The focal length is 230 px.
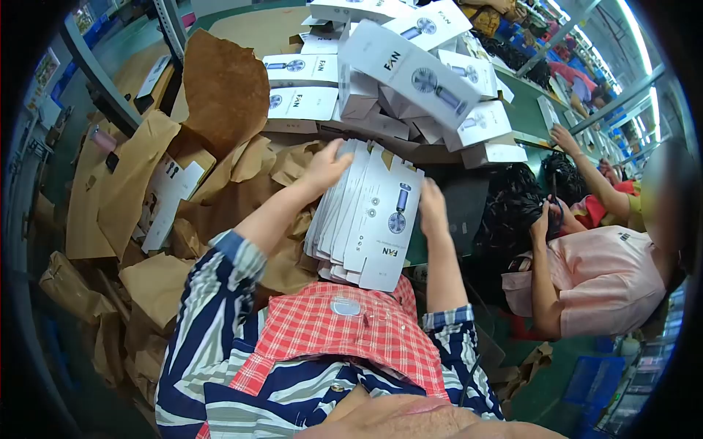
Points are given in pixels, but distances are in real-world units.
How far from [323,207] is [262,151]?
0.552ft

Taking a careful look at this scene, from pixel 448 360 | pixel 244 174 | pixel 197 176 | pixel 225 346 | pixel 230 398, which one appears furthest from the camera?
pixel 197 176

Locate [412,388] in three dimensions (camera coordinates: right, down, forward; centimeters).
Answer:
(6.4, 18.0, 18.3)

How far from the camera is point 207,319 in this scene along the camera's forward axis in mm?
196

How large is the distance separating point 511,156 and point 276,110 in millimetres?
650

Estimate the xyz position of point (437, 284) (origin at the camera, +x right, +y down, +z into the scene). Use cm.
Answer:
(16.1, 12.3, 38.9)

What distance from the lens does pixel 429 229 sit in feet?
1.373

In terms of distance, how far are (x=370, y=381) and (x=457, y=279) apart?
0.852ft

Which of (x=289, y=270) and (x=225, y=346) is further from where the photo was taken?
(x=289, y=270)

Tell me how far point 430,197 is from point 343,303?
0.858 ft

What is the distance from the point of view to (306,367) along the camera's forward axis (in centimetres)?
18.9

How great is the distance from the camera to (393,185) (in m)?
0.485

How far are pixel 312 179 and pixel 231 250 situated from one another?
15.9 cm

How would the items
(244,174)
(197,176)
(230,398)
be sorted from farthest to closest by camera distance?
1. (197,176)
2. (244,174)
3. (230,398)

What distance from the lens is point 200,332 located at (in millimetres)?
174

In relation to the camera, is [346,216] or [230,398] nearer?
[230,398]

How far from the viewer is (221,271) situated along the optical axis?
27.0cm

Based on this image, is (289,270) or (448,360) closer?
(448,360)

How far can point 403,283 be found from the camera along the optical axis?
1.811 feet

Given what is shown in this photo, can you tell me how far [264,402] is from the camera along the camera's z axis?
0.127 metres

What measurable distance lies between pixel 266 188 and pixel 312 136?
6.11 inches

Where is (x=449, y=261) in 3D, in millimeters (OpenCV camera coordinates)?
(184, 82, 392)

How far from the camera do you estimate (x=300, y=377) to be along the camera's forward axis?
17.2 centimetres
